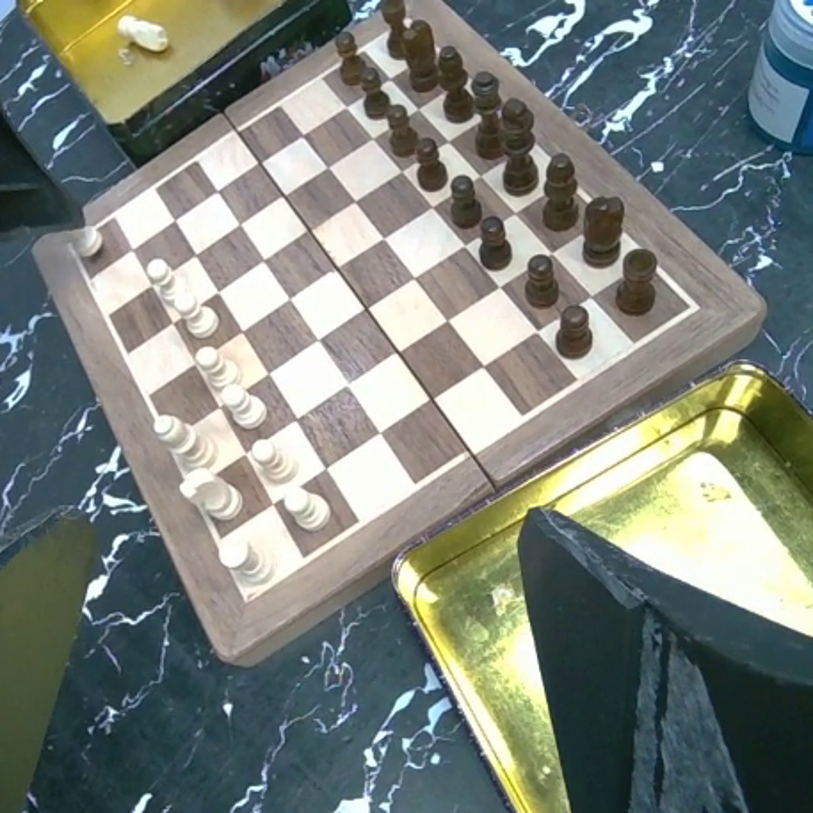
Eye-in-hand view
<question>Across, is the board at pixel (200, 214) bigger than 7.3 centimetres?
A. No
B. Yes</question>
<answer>B</answer>
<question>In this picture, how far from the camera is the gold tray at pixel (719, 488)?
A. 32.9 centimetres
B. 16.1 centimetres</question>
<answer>A</answer>
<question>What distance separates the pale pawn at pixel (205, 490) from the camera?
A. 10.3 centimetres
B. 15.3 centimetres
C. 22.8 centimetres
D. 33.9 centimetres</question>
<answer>D</answer>
